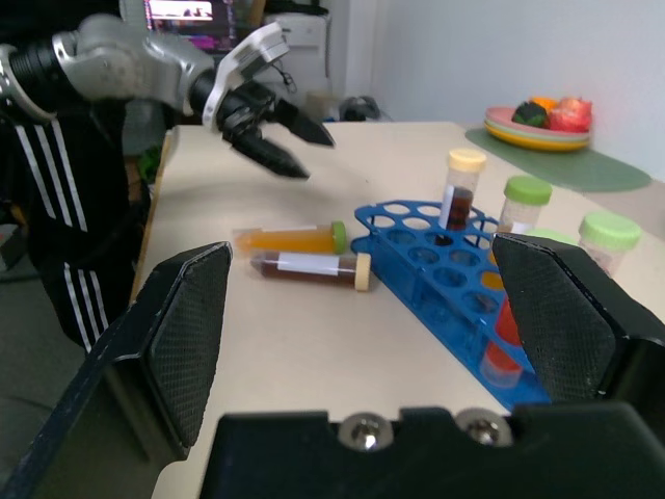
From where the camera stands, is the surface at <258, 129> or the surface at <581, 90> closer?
The surface at <258, 129>.
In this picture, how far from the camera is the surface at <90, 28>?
13.7 inches.
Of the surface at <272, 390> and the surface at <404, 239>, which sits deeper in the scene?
The surface at <404, 239>.
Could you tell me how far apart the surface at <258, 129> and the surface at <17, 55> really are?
8.5 inches.
